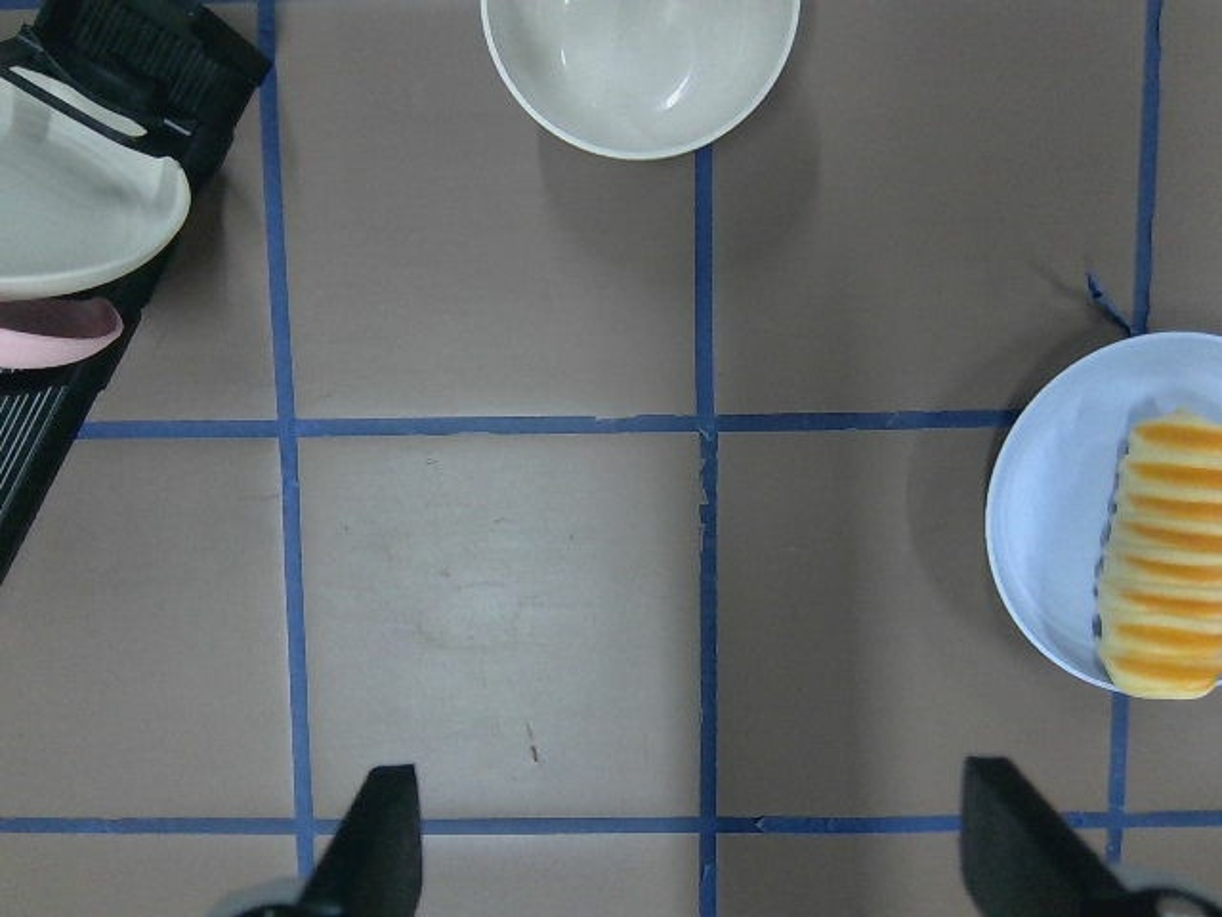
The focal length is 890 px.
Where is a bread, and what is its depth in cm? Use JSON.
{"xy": [1165, 554], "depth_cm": 46.4}
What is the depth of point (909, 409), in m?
0.500
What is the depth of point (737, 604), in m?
0.512
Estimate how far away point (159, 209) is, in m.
0.453
